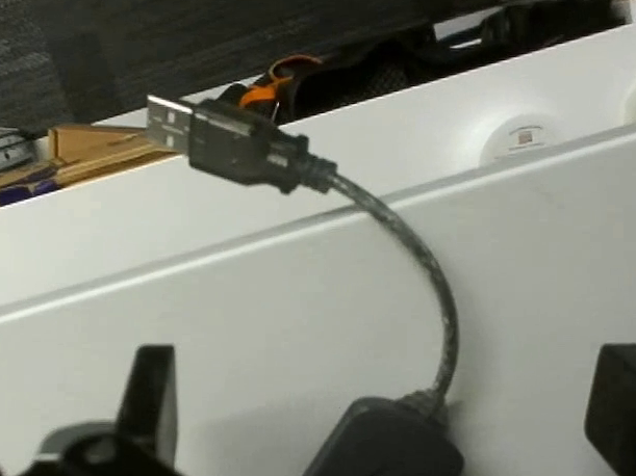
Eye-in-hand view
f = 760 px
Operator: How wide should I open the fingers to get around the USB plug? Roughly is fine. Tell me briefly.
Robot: The true width of the USB plug is 17mm.
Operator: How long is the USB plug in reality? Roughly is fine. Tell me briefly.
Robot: The longest side of the USB plug is approximately 47mm.
